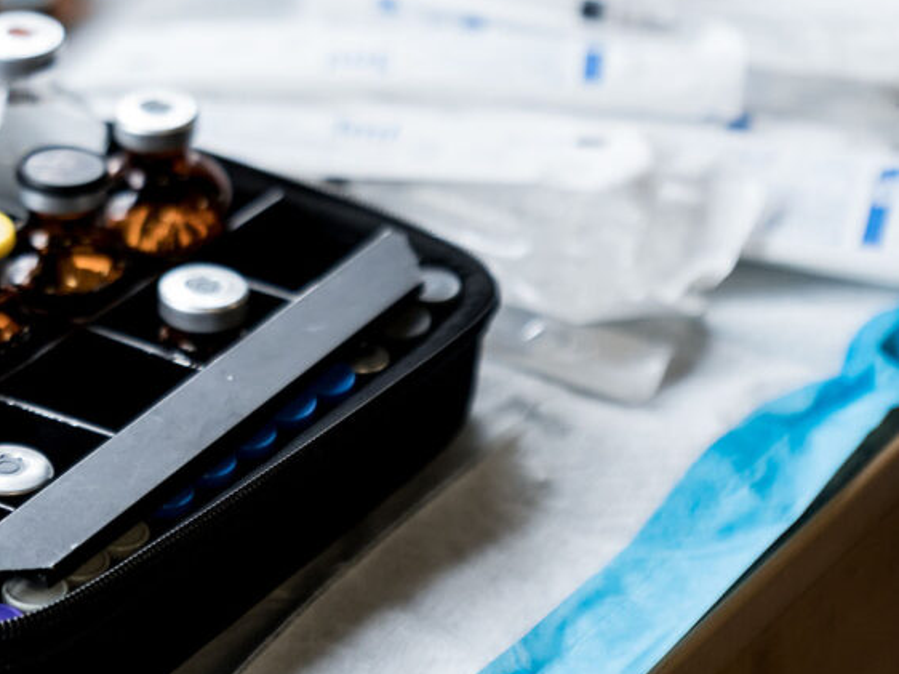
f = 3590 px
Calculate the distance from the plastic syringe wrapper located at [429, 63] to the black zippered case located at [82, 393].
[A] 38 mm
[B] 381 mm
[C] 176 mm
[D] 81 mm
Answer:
[C] 176 mm
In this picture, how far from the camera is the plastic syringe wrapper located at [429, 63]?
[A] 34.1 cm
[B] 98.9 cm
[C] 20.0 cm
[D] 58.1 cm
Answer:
[B] 98.9 cm
